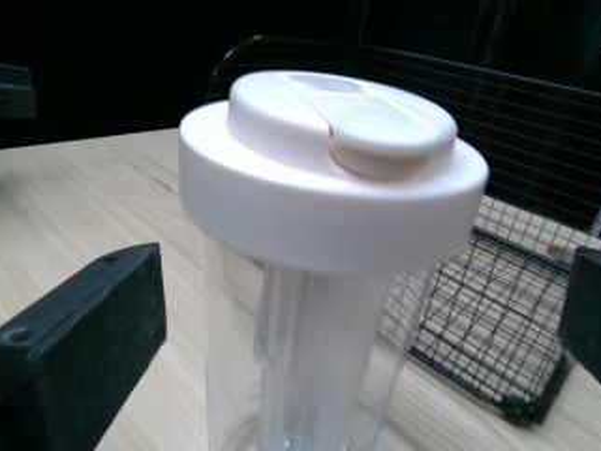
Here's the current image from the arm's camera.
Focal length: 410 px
### Can you tell if the spot at pixel (x=196, y=264) is more than 22cm away from the camera? Answer yes or no.
yes

### What's the camera's distance to the spot at pixel (x=222, y=145)? In centimetres, please. Roughly is fine.
10cm

### Which one is closer up, the spot at pixel (x=175, y=252) or the spot at pixel (x=363, y=342)?
the spot at pixel (x=363, y=342)

